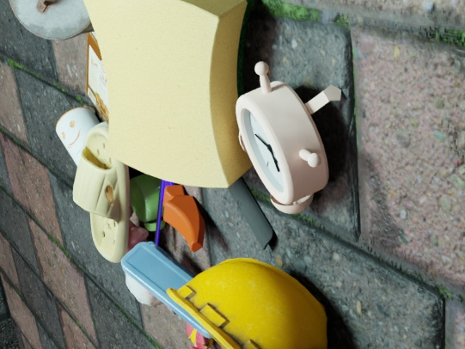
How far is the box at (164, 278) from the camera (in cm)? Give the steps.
Edges: (121, 263), (212, 337)
True span across the view ≈ 18.9 cm
Span in pixels = √((212 - 121)² + (337 - 263)²) = 117 px
Focal length ≈ 790 px
Depth = focal length · true span / span in pixels = 790 · 18.9 / 117 = 127.6 cm
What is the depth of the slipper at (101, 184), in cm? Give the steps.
Edges: (102, 122), (110, 262)
True span across the view ≈ 23.4 cm
Span in pixels = √((110 - 102)² + (262 - 122)²) = 140 px
Depth = focal length · true span / span in pixels = 790 · 23.4 / 140 = 132.0 cm
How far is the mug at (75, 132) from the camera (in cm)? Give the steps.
Edges: (92, 109), (68, 153)
True span across the view ≈ 9.7 cm
Span in pixels = √((92 - 68)² + (153 - 109)²) = 50 px
Depth = focal length · true span / span in pixels = 790 · 9.7 / 50 = 153.3 cm
